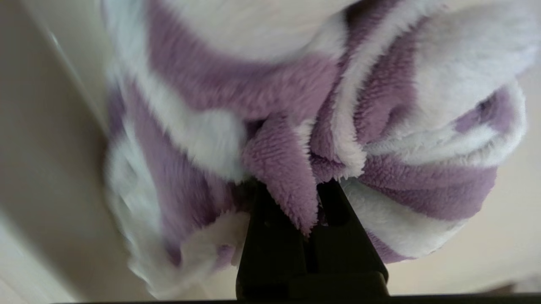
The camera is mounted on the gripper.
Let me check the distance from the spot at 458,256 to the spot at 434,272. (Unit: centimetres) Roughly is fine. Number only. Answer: 2
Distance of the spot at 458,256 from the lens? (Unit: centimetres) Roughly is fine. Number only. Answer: 16
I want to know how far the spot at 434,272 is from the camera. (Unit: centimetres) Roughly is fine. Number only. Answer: 17
